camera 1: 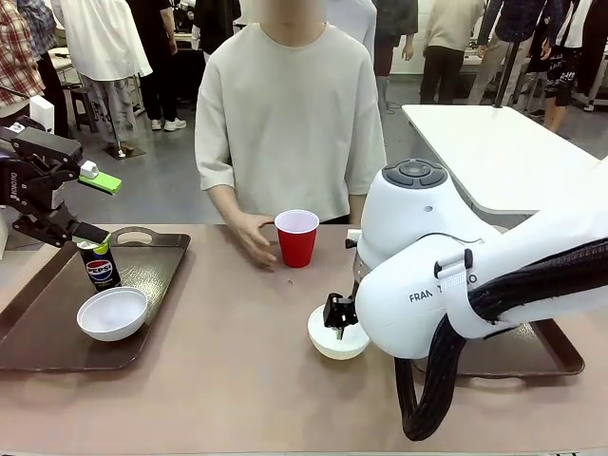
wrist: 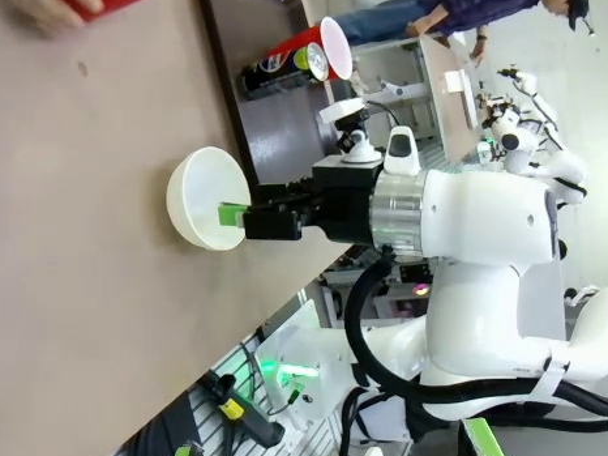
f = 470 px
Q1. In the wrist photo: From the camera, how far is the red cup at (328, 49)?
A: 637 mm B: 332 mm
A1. A

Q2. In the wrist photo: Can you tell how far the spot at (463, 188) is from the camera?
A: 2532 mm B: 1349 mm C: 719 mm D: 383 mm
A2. D

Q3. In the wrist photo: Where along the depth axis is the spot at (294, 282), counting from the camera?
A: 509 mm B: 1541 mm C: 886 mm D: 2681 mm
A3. C

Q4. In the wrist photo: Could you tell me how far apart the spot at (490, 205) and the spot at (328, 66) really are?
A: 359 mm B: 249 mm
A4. A

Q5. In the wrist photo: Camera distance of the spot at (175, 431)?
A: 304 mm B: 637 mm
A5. B

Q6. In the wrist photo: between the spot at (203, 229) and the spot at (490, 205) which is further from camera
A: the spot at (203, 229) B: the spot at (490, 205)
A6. A

